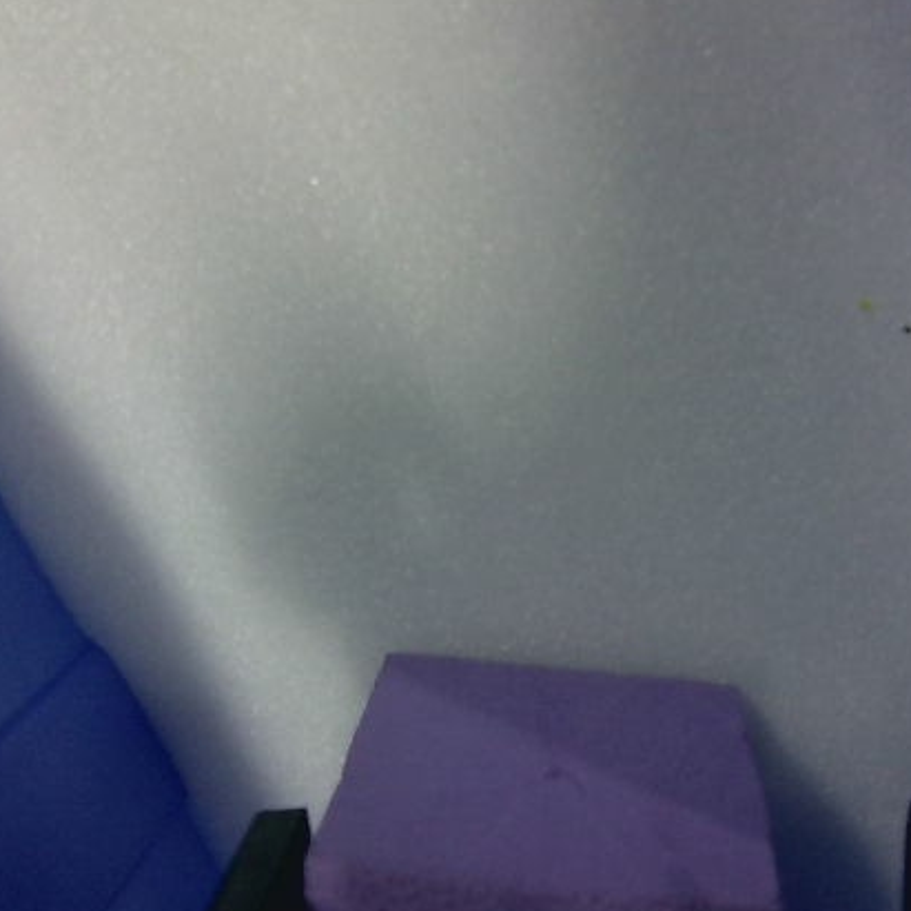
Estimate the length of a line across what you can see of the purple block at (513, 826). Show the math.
Actual span ≈ 5.7 cm
Edges: (322, 826), (768, 826)
Span in pixels = 768 - 322 = 446 px
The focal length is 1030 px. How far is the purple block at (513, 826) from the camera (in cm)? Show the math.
Distance from the camera = focal length × actual span / span in pixels = 1030 × 5.7 / 446 = 13.2 cm
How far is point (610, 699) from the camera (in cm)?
16.6
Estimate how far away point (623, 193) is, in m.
0.155
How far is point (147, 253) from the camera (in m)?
0.161
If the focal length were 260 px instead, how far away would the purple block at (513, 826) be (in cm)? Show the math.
Distance from the camera = focal length × actual span / span in pixels = 260 × 5.7 / 446 = 3.3 cm
